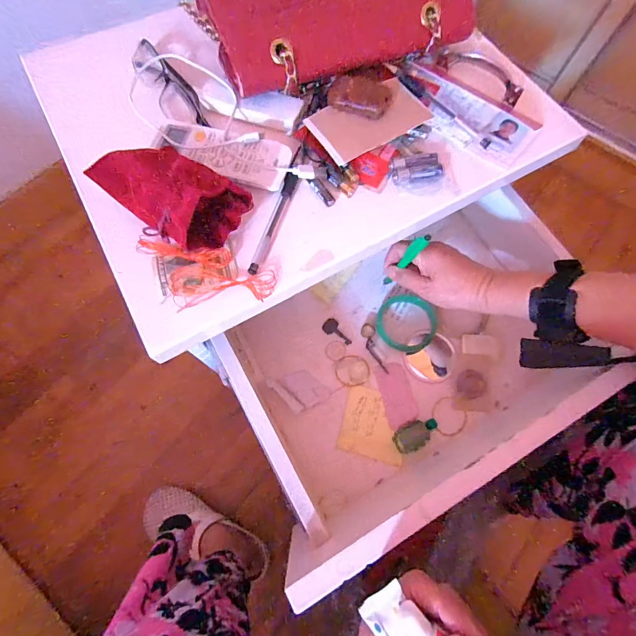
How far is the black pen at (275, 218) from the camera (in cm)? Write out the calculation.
Edge pixels: (302, 148), (252, 275)
Real size across the line of sight ≈ 12.3 cm
Size in pixels = sqrt((302 - 252)^2 + (275 - 148)^2) = 136 px
Focal length ≈ 360 px
Depth = focal length * real size / size in pixels = 360 * 12.3 / 136 = 32.6 cm
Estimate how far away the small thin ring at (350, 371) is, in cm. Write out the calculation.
Edge pixels: (334, 371), (369, 371)
Real size across the line of sight ≈ 4.3 cm
Size in pixels = 369 - 334 = 35 px
Depth = focal length * real size / size in pixels = 360 * 4.3 / 35 = 44.2 cm
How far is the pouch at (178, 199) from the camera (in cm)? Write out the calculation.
Edge pixels: (102, 156), (235, 230)
Real size across the line of sight ≈ 12.2 cm
Size in pixels = sqrt((235 - 102)^2 + (230 - 156)^2) = 152 px
Depth = focal length * real size / size in pixels = 360 * 12.2 / 152 = 28.9 cm
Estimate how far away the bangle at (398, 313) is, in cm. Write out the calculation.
Edge pixels: (375, 324), (438, 324)
Real size across the line of sight ≈ 8.0 cm
Size in pixels = 438 - 375 = 63 px
Depth = focal length * real size / size in pixels = 360 * 8.0 / 63 = 45.7 cm
